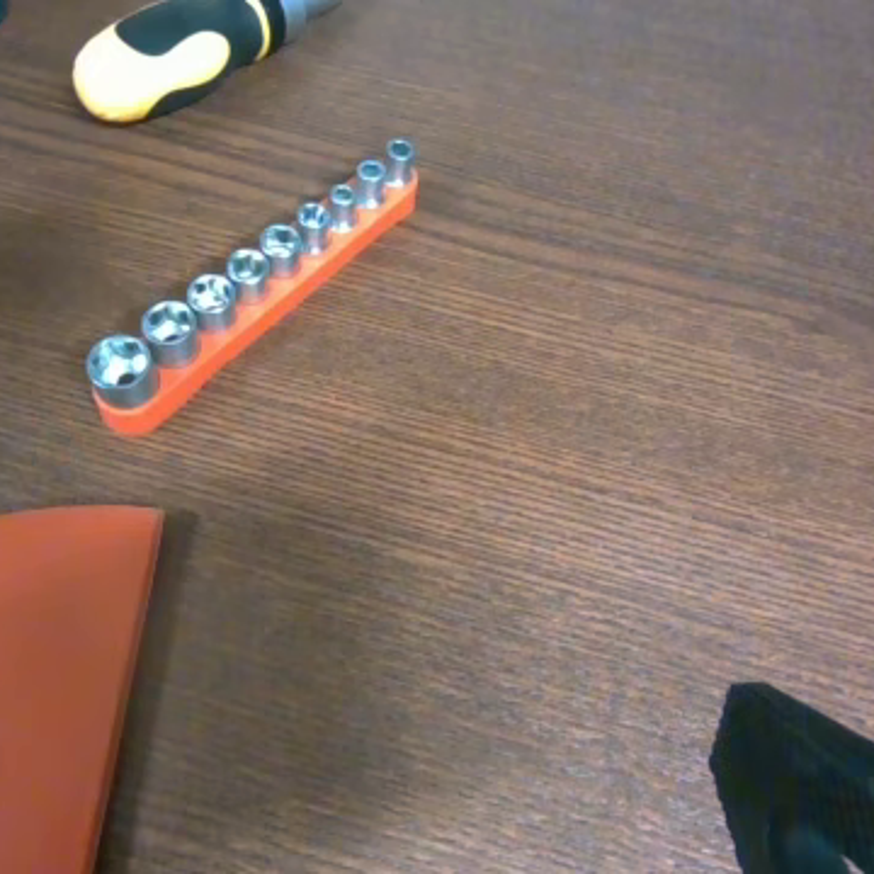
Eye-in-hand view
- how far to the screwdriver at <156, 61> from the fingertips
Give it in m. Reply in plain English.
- Straight-line range from the fingertips to the screwdriver at <156, 61>: 0.212 metres.
